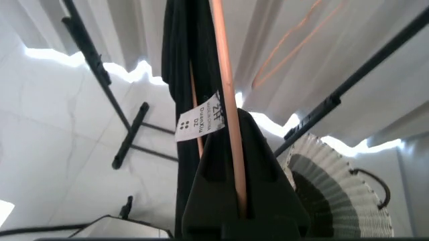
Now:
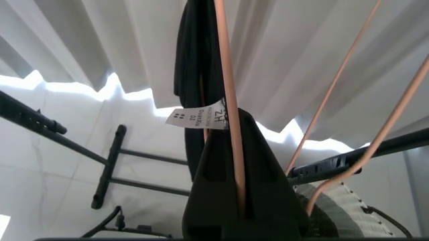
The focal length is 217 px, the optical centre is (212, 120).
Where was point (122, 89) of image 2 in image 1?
[150, 73]
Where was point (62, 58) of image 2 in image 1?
[107, 40]
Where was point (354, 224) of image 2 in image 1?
[344, 194]
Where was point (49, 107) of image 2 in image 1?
[86, 83]
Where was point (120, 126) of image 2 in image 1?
[144, 103]
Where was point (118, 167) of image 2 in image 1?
[139, 136]
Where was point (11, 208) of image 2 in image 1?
[44, 161]
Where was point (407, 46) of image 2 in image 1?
[386, 40]
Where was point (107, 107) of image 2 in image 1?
[135, 87]
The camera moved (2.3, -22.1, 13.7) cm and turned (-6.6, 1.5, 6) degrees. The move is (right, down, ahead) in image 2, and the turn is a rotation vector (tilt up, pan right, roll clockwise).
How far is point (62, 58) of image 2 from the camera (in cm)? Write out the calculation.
Match in image 1: (107, 40)
Lens distortion: small
Without the rotation = (107, 40) rotated by (6.6, -1.5, -6) degrees = (85, 22)
Parallax in y = 22 - 58 = -36 px
Pixels from centre = 22 - 120 = -98 px
Depth = (focal length * move down - pixels from centre * move ahead) / parallax = (217 * (-22.1) - (-98) * 13.7) / (-36) = (-4795.7 - (-1342.6)) / (-36) = -3453.1 / (-36) = 95.9 cm
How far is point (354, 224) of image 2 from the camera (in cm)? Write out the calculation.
Match in image 1: (344, 194)
Lens distortion: small
Without the rotation = (344, 194) rotated by (6.6, -1.5, -6) degrees = (338, 153)
Parallax in y = 153 - 224 = -71 px
Pixels from centre = 153 - 120 = 33 px
Depth = (focal length * move down - pixels from centre * move ahead) / parallax = (217 * (-22.1) - 33 * 13.7) / (-71) = (-4795.7 - 452.1) / (-71) = -5247.8 / (-71) = 73.9 cm
